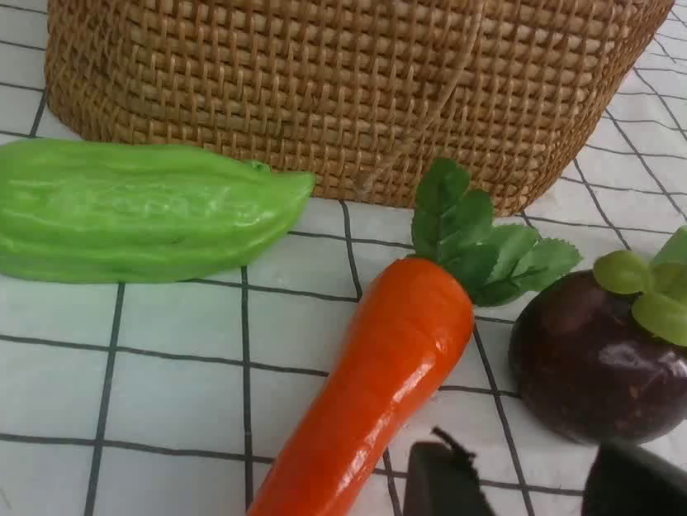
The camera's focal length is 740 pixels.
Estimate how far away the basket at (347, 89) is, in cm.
33.3
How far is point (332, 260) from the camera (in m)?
0.319
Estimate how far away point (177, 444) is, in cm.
23.9
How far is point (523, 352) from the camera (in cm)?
26.9
